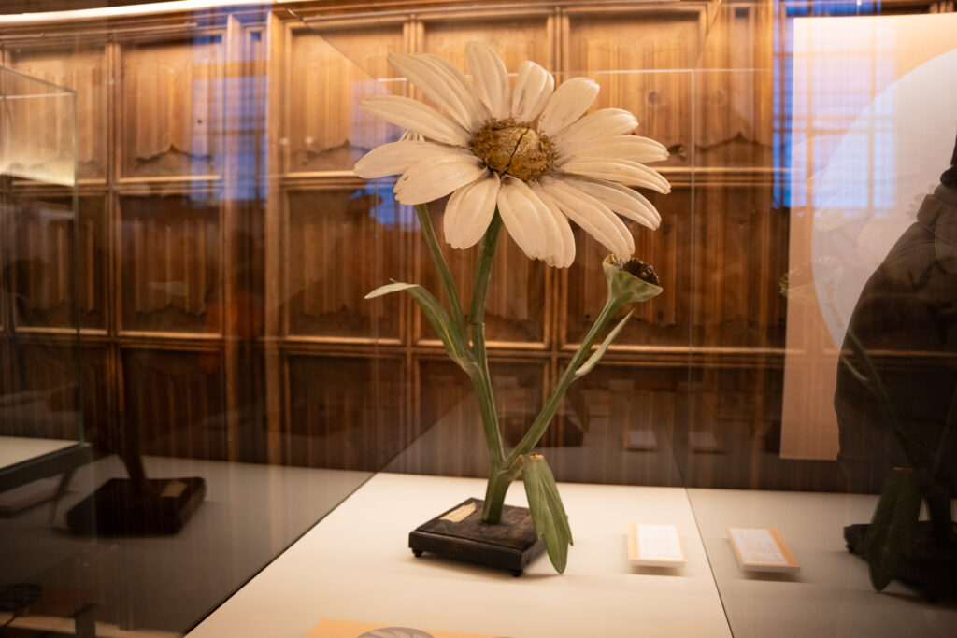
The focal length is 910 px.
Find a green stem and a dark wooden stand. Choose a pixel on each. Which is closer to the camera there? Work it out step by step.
Green stem: pixel (480, 352), depth ~ 108.5 cm
Dark wooden stand: pixel (136, 507), depth ~ 94.1 cm
Comparison: 94.1 < 108.5
Closer: dark wooden stand
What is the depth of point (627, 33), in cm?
145.2
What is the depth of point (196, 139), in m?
1.011
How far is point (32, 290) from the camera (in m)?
0.811
